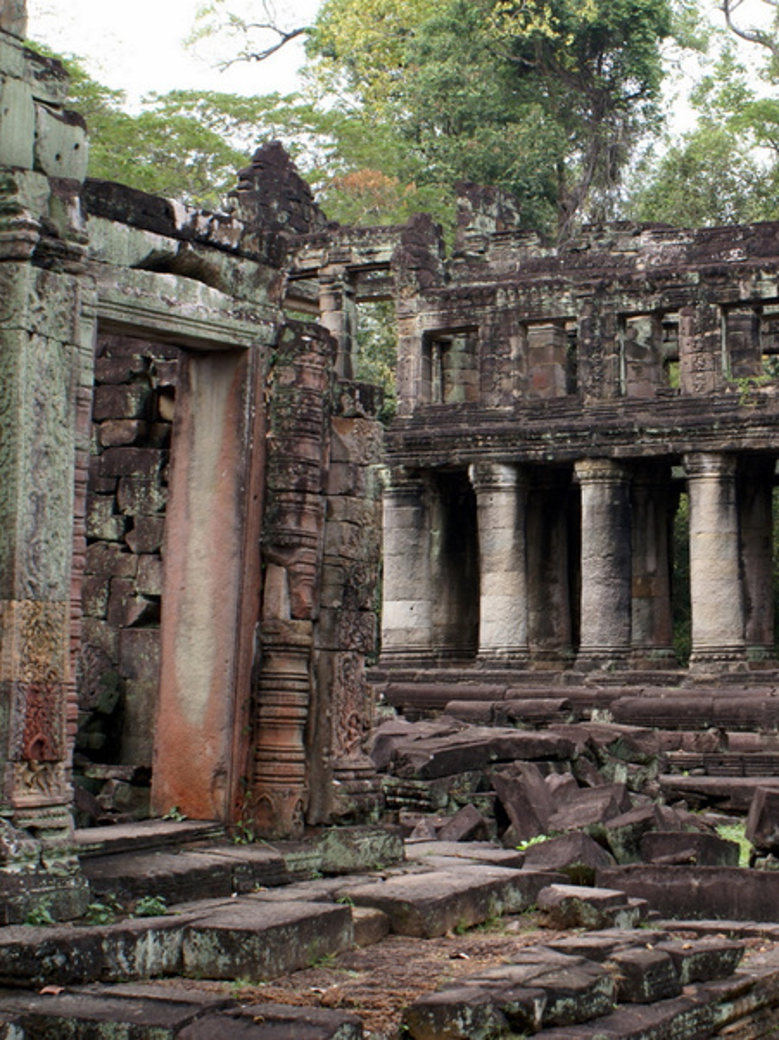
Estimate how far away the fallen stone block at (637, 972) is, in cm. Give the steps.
Endpoints: (604, 964), (675, 964)
True size ≈ 31.4 cm
Size in pixels = 675 − 604 = 71 px
Focal length ≈ 1700 px
Distance from the camera = focal length × true size ÷ size in pixels = 1700 × 31.4 ÷ 71 = 751.8 cm
